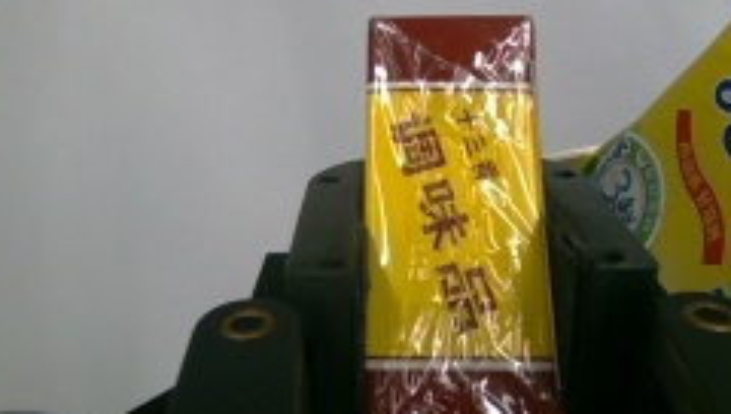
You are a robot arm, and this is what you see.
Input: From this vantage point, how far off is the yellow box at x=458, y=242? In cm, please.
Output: Its depth is about 9.0 cm.
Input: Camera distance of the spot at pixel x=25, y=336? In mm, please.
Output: 259 mm or so.
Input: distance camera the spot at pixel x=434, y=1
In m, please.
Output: About 0.296 m from the camera.
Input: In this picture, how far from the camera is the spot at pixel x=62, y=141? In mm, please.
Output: The camera is 276 mm from the spot at pixel x=62, y=141.
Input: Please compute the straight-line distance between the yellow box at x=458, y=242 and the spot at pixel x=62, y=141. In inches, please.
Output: I'd say 9.2 in.
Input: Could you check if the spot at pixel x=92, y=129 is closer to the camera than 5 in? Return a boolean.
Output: False
